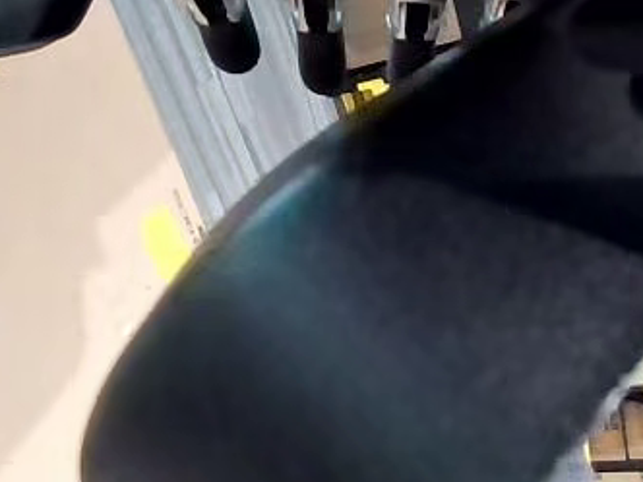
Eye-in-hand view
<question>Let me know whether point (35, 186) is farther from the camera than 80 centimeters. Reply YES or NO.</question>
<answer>NO.</answer>
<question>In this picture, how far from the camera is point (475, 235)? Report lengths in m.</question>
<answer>0.089</answer>
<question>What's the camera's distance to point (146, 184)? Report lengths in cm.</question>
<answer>44.4</answer>
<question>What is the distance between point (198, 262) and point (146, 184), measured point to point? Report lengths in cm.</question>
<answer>36.1</answer>
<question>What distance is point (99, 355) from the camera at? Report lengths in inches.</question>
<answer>15.3</answer>
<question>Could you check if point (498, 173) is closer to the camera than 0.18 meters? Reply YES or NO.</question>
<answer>YES.</answer>
